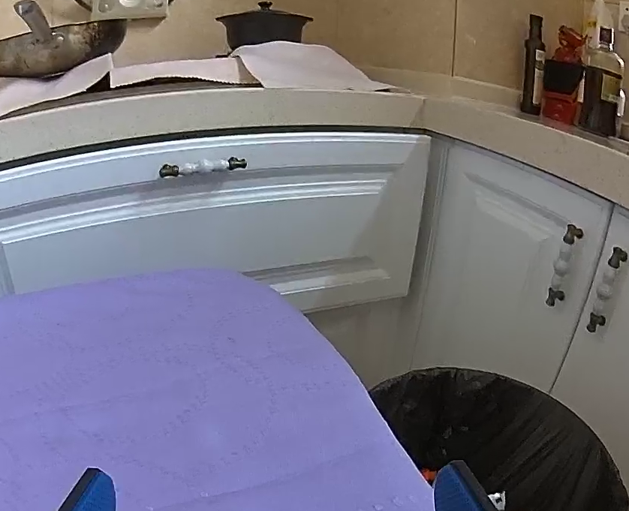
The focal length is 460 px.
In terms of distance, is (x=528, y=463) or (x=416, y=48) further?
(x=416, y=48)

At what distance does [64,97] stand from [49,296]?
35.9 cm

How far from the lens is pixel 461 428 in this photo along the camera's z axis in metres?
0.465

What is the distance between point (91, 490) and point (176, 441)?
0.566 feet

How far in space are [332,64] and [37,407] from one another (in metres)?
0.812

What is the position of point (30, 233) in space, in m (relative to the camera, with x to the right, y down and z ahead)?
(-0.386, -0.047, 0.550)

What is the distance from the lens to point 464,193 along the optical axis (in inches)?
29.61

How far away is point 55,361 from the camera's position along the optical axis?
313 millimetres

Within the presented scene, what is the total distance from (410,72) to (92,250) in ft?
2.531

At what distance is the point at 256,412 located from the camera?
0.908ft

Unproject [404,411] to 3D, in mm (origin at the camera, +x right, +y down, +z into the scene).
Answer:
(96, 158, 450)

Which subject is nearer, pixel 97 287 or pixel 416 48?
pixel 97 287

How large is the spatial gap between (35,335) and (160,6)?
37.58 inches

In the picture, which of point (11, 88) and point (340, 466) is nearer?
point (340, 466)

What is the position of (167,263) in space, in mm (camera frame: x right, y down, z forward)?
(-216, 7, 656)

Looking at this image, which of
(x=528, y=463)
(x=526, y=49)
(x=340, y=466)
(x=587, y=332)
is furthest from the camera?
(x=526, y=49)

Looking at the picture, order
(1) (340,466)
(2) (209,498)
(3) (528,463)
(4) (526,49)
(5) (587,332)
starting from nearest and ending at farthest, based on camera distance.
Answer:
(2) (209,498)
(1) (340,466)
(3) (528,463)
(5) (587,332)
(4) (526,49)

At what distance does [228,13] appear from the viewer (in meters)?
1.099

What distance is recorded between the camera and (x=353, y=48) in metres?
1.188

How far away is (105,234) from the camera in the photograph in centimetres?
59.9

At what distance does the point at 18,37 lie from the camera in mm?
616

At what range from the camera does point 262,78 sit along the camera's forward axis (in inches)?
26.90

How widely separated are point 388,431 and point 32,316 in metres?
0.330
